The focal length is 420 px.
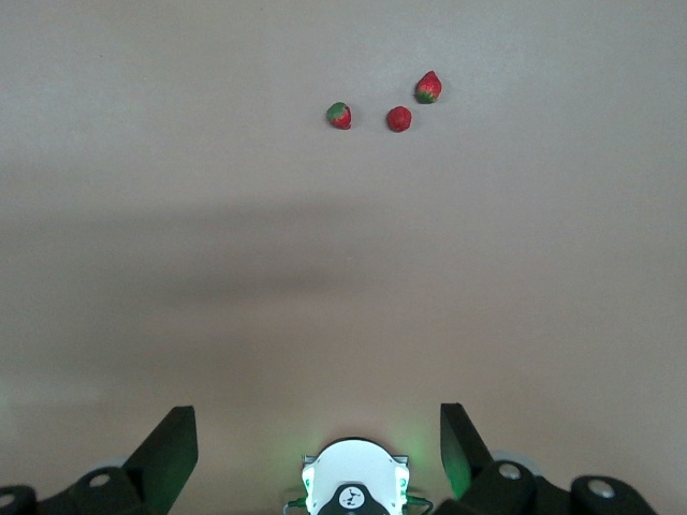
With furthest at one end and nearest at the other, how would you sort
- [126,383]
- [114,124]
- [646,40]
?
[126,383] > [114,124] > [646,40]

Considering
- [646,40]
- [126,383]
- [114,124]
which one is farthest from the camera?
[126,383]

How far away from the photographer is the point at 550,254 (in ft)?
1.986

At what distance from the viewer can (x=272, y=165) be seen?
590 millimetres

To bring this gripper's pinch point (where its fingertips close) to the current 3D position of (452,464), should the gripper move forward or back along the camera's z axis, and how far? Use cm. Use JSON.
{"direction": "back", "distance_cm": 3.0}

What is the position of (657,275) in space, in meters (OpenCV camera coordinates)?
(0.458, 0.024, 0.605)

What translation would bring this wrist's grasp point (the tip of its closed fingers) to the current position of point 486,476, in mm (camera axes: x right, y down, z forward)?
(46, -5, -61)

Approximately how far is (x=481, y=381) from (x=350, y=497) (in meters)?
0.272

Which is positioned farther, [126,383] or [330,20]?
[126,383]

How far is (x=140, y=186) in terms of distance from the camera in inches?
23.99

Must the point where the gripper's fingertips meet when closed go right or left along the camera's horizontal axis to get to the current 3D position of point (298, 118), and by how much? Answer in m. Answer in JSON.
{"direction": "left", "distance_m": 0.054}

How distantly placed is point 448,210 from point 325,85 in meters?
0.242

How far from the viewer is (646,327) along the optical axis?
631 millimetres

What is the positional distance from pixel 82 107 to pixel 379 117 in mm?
419

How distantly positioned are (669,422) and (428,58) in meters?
0.694

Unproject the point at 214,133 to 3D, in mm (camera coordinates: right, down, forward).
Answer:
(-185, -177, 581)

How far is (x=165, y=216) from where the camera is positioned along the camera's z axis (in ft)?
2.039

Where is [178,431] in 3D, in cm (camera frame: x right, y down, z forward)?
(-5.5, 5.6, 13.4)

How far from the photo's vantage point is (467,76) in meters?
0.541

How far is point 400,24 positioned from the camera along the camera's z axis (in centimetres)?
52.7

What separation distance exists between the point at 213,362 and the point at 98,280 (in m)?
0.224

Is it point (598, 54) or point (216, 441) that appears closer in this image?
point (598, 54)

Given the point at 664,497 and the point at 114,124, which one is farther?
the point at 664,497

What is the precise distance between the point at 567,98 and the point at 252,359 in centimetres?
60.2

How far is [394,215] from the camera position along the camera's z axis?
1.974 feet

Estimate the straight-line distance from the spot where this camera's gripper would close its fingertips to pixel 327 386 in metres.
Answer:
0.552

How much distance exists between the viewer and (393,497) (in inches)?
26.14
